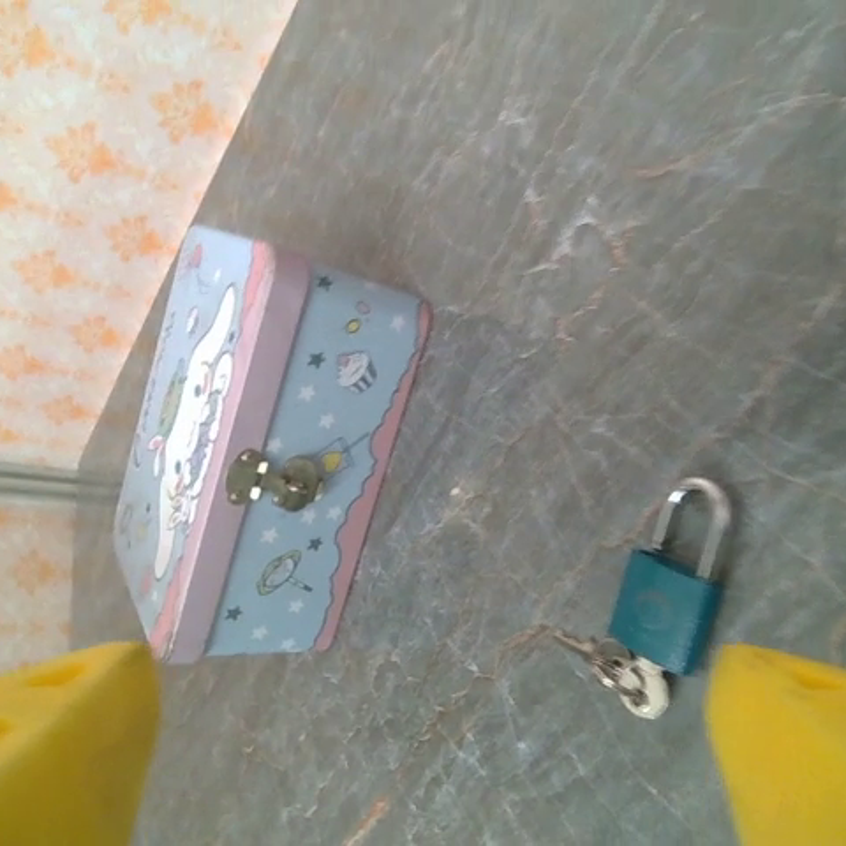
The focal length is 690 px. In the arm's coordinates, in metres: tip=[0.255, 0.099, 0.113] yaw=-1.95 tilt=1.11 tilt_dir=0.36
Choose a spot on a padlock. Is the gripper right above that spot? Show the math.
Padlock: at (667, 603)
Where the gripper would land: (815, 647)
Gap right in the picture ≈ -0.031 m
Gap up in the picture ≈ 0.010 m
Picture right, in the arm's axes = (cos(yaw), sin(yaw)) = (cos(-1.95), sin(-1.95)) = (-0.370, -0.929)
Picture up, in the arm's axes = (-sin(yaw), cos(yaw)) = (0.929, -0.370)
Move = gap right · picture right + gap up · picture up = -0.031 · (-0.370, -0.929) + 0.010 · (0.929, -0.370) = (0.021, 0.025) m
Target = tip + move = (0.255, 0.099) + (0.021, 0.025) = (0.276, 0.124) m
Distance to move = √(0.021² + 0.025²) = 0.033 m
Lined up (within 0.02 m)? 0.033 ≥ 0.02, so no
